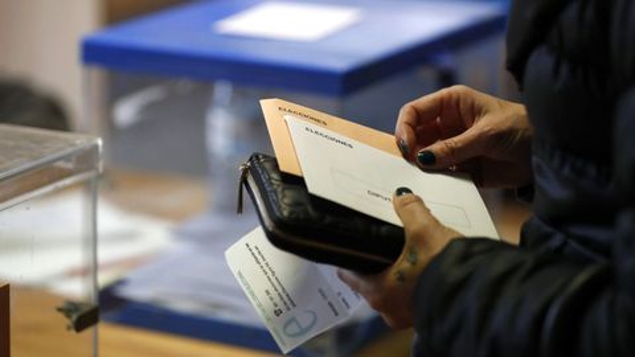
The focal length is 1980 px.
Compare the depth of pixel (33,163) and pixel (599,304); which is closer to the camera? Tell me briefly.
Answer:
Pixel (599,304) is closest.
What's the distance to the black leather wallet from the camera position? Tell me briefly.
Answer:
About 1.96 m.
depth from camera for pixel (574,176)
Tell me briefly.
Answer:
Looks like 1.89 m.
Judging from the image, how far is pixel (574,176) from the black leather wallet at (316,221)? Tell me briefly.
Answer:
I get 0.26 m.
